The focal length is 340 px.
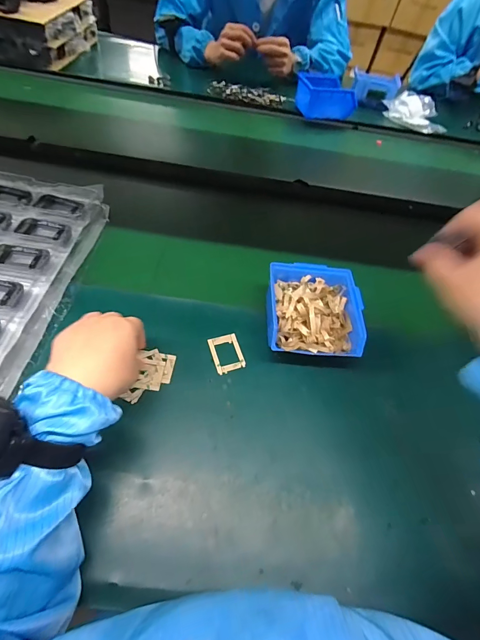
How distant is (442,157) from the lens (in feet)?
2.897

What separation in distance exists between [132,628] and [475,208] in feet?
1.327

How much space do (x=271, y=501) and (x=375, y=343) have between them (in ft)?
0.859

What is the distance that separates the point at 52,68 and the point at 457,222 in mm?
1025

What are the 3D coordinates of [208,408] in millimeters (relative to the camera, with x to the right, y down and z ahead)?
(-40, 110, 418)

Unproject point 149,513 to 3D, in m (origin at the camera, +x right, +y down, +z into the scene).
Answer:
(-0.095, 0.203, 0.352)

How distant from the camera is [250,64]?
107.5cm

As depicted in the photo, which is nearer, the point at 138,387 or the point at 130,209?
the point at 138,387

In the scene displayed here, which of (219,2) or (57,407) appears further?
(219,2)

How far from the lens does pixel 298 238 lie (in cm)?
79.1

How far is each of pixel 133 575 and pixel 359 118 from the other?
1.207 m

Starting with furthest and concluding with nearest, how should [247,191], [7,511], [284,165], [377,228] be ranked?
[284,165]
[247,191]
[377,228]
[7,511]

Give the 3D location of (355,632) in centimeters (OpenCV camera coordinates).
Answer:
(8.1, 21.9, 23.5)

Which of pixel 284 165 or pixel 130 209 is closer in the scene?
pixel 130 209

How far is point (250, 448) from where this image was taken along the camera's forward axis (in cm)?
39.7

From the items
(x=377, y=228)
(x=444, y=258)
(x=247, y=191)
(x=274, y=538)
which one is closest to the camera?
(x=444, y=258)

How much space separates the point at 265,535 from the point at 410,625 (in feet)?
0.468

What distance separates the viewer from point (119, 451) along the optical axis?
38.1cm

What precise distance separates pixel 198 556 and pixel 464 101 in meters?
1.356

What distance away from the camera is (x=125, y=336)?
35.2 centimetres

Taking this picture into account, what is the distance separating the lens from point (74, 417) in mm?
272

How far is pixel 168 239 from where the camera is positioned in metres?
0.600

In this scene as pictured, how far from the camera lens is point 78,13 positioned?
2.985 ft
